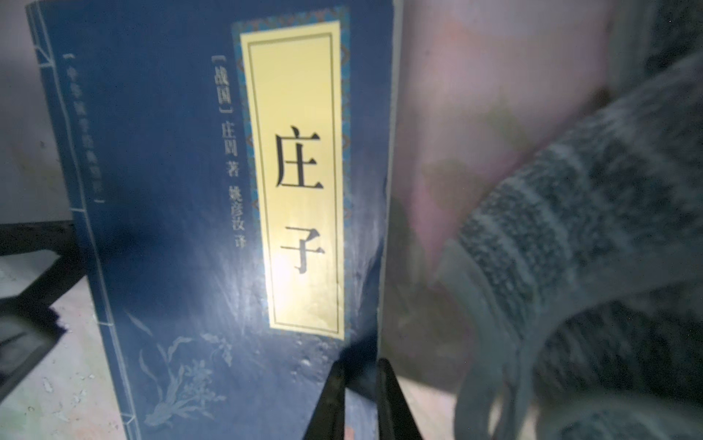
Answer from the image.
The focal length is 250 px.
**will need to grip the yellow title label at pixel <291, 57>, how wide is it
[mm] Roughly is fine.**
about 29 millimeters

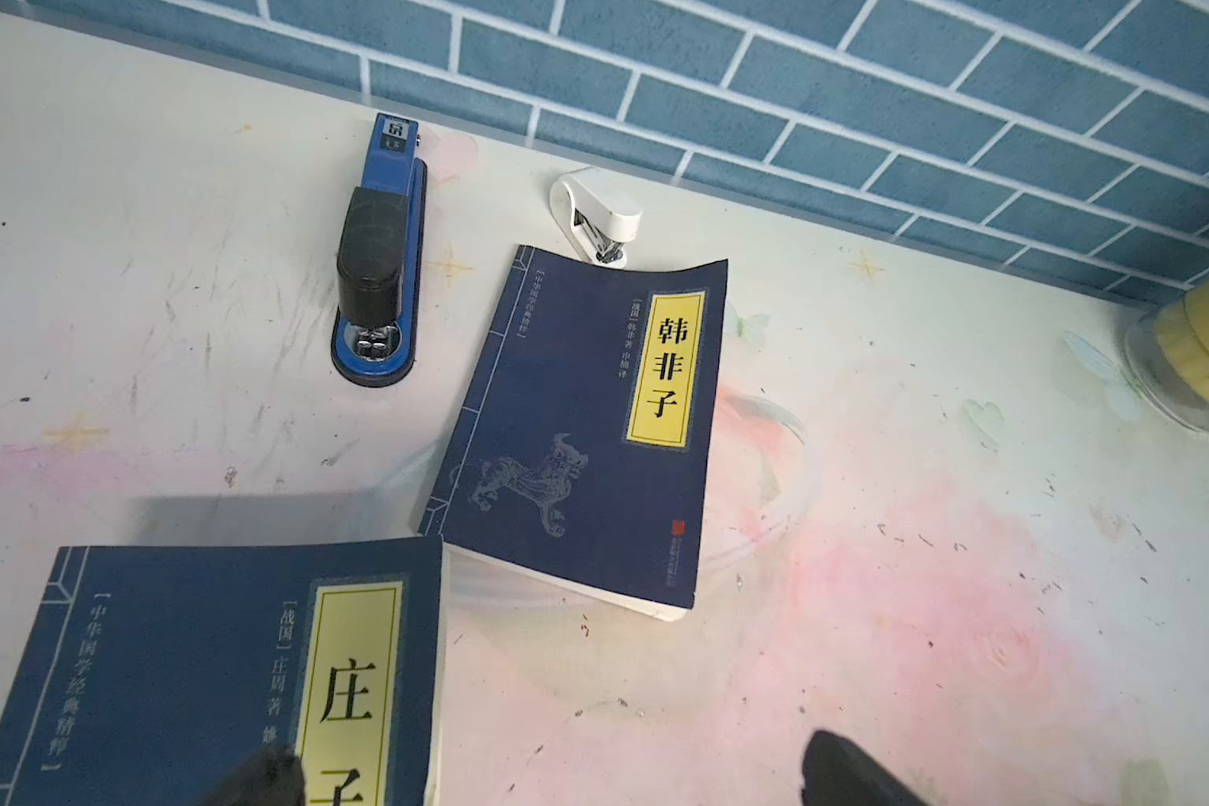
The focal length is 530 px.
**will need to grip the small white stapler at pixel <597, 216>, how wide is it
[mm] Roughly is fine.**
about 43 millimeters

